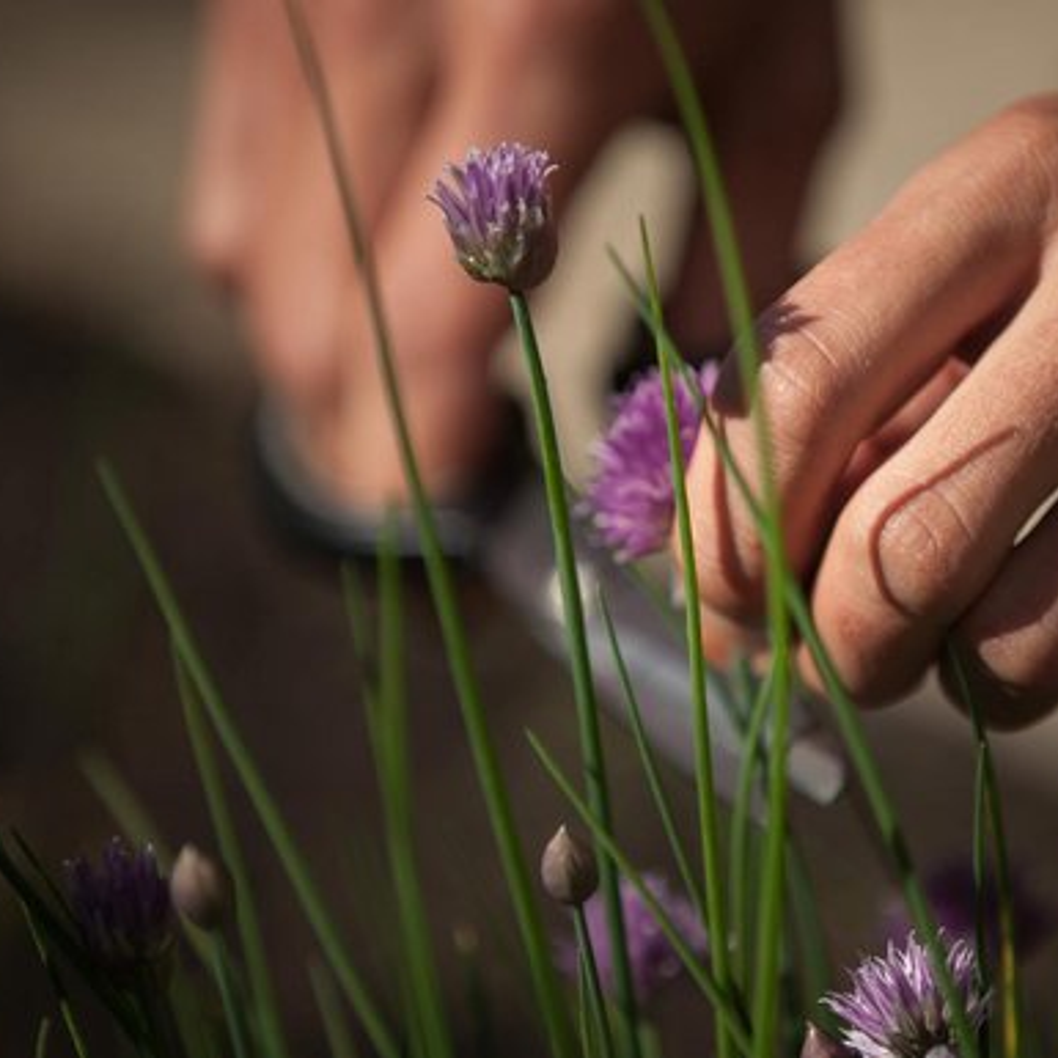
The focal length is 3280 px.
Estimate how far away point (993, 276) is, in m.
0.394
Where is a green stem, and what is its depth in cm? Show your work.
Location: (696, 649)
Edges: (638, 229), (721, 1053)
Size in the image = sqrt((721 - 638)^2 + (1053 - 229)^2) = 828 px
True size: about 8.9 cm
Distance from the camera = focal length * true size / size in the image = 3280 * 8.9 / 828 = 35.3 cm
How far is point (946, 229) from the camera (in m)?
0.388
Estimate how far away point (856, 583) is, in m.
0.387
